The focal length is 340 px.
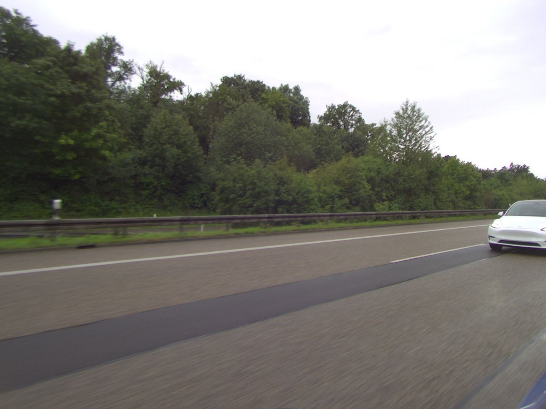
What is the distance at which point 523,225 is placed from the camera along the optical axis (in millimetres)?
9690

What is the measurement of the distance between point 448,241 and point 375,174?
13.7 meters

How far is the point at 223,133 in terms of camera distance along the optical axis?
35.6 metres

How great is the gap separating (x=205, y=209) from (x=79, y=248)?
80.4 ft

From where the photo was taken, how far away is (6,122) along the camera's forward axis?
2384 centimetres

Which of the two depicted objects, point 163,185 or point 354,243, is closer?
point 354,243

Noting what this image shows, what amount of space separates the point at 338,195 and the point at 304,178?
308cm

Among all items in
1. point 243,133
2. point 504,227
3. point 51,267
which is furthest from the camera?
point 243,133

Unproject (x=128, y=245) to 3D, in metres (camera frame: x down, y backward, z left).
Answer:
(1.23, -10.85, 4.51)

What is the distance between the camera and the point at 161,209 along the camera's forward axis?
3176cm

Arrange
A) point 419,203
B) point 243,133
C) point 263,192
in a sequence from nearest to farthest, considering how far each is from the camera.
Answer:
point 263,192
point 419,203
point 243,133

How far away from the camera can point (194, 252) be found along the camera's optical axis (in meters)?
9.58

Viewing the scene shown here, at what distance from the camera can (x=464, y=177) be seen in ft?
129

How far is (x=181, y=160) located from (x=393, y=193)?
19.0 meters

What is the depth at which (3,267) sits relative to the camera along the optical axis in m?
7.53

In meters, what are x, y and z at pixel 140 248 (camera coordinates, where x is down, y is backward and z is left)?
(1.25, -10.14, 3.88)

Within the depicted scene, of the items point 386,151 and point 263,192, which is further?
point 386,151

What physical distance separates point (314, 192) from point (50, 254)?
15471 mm

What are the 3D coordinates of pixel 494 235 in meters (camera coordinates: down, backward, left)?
(0.96, -10.50, -7.04)

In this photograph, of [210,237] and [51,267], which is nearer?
[51,267]

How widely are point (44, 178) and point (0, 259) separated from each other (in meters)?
20.8

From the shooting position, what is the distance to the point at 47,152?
2628 cm

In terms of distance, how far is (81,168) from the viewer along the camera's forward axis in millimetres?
25869
